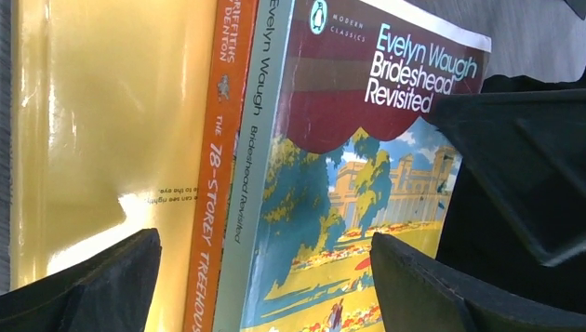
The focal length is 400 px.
What's the straight distance from the surface at (435, 177) over to the surface at (241, 18)?
a: 7.4 centimeters
b: 12.9 centimeters
b

What's the straight distance from the surface at (542, 169) over to the surface at (330, 135)?
a: 12.7 centimeters
b: 7.8 centimeters
b

What's the straight distance from the surface at (4, 205) over to the surface at (33, 73)?
a: 1.7 centimeters
b: 3.5 centimeters
c: 5.0 centimeters
d: 2.4 centimeters
c

How far off is the surface at (33, 73) from whoever took this picture?
a: 12.3 centimeters
b: 34.8 centimeters
c: 20.7 centimeters
a

Which one is more in the foreground, the surface at (241, 18) or the surface at (435, 177)?
a: the surface at (241, 18)
b: the surface at (435, 177)
a

Find the distance between the surface at (552, 112) and the camera.
a: 29.0 centimeters
b: 15.1 centimeters
b

